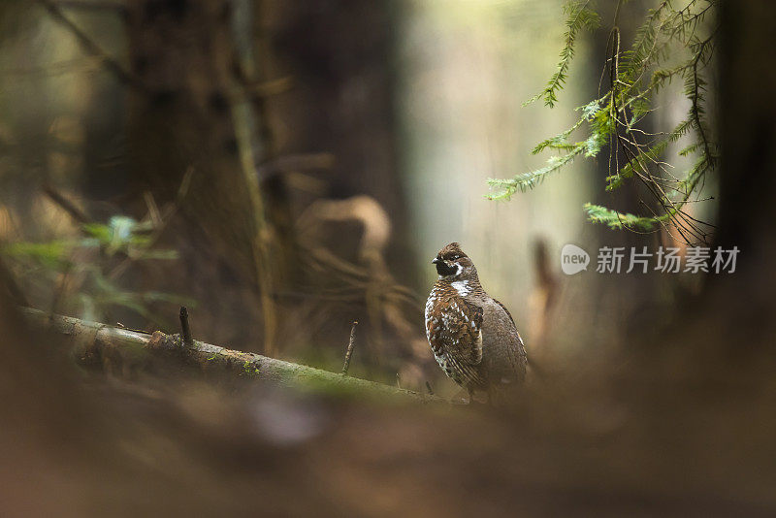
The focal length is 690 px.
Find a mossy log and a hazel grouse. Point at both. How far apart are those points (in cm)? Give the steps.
Mossy log: at (198, 358), depth ≈ 111.0 cm
Hazel grouse: at (472, 330), depth ≈ 110.4 cm
Gap across the image ≈ 44.1 cm
Depth gap = 111.0 − 110.4 = 0.6 cm
Distance = √(gap across the image² + depth gap²) = √(44.1² + 0.6²) = 44.1 cm
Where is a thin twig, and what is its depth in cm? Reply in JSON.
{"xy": [350, 347], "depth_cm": 107.8}
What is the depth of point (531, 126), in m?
1.112
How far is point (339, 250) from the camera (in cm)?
124.4
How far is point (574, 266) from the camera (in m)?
1.079
